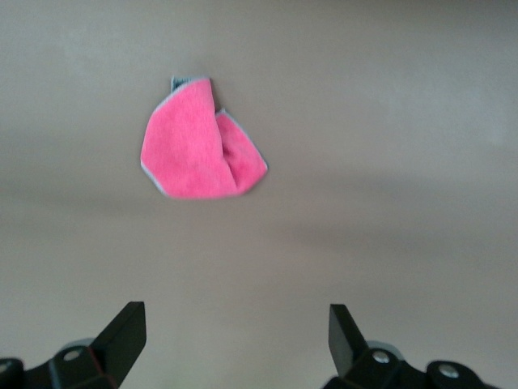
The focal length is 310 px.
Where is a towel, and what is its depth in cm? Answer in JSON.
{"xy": [201, 145], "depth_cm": 46.3}
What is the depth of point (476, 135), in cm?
49.8
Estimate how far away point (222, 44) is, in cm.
45.6
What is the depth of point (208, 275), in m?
0.558
